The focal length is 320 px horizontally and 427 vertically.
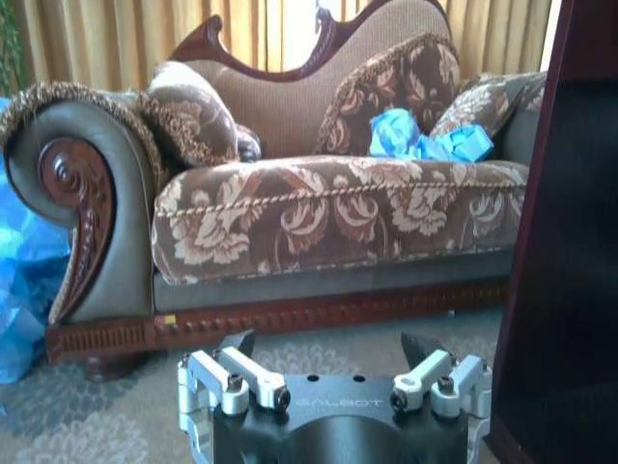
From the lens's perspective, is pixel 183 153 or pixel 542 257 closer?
pixel 542 257

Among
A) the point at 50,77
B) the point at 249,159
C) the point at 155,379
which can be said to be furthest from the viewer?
the point at 50,77

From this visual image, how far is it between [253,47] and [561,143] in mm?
1978

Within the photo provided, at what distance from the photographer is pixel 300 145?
5.388ft

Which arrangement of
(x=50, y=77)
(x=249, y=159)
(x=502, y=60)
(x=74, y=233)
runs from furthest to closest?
(x=502, y=60)
(x=50, y=77)
(x=249, y=159)
(x=74, y=233)

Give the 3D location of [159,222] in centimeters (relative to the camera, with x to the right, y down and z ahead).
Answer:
(-38.8, -2.2, 79.4)

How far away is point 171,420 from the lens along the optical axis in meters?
0.824

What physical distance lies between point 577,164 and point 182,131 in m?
0.956

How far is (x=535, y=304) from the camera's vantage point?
69.5 cm

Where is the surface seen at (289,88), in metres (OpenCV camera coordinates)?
(-0.128, -0.588, 1.691)

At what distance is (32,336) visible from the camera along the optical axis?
3.070 ft

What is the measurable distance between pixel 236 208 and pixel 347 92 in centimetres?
88.3

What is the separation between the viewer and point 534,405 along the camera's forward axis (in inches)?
27.77

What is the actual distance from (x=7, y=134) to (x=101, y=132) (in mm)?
172

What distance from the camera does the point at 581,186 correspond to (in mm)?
664

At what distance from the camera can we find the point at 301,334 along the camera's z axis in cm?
110.8

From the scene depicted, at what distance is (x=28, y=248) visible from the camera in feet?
3.211

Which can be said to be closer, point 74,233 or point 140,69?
point 74,233

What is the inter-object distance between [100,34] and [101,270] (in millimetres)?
1748

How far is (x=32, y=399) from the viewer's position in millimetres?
863

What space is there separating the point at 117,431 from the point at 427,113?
1564mm

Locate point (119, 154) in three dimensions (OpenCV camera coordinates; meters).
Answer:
(-0.486, -0.151, 0.785)

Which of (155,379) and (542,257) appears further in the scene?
(155,379)
